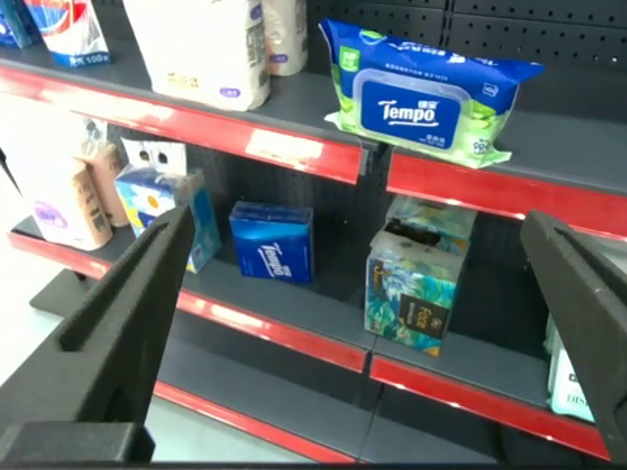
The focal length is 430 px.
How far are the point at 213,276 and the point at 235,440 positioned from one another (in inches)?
20.11

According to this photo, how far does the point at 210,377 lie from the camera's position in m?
1.23

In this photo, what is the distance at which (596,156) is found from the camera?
0.42 meters

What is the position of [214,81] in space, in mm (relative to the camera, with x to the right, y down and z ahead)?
(-115, -179, 505)

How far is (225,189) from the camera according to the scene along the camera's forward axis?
3.617 ft

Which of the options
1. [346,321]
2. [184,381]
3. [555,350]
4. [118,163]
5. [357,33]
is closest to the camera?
[357,33]

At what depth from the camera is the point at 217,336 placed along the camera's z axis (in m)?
1.34

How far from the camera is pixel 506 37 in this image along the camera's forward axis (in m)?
0.61

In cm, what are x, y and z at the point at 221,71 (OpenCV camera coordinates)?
(-10.5, -18.7, 49.2)

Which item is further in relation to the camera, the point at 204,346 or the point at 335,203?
the point at 204,346

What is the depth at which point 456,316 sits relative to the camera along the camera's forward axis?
78.2cm

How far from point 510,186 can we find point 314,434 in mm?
861

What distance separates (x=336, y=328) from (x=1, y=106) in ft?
2.46

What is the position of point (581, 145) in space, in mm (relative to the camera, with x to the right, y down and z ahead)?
(283, -94, 439)

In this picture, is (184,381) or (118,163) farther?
(184,381)

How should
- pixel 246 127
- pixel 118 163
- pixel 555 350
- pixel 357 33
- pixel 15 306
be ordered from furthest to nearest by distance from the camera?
1. pixel 15 306
2. pixel 118 163
3. pixel 555 350
4. pixel 246 127
5. pixel 357 33

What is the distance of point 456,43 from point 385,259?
344 mm

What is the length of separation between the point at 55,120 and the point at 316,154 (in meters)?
0.62

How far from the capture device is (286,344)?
2.629ft

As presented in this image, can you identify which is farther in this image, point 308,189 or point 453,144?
point 308,189

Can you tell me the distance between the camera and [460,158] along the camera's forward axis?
422mm

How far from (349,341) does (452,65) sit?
515 mm

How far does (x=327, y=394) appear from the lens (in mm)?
1129
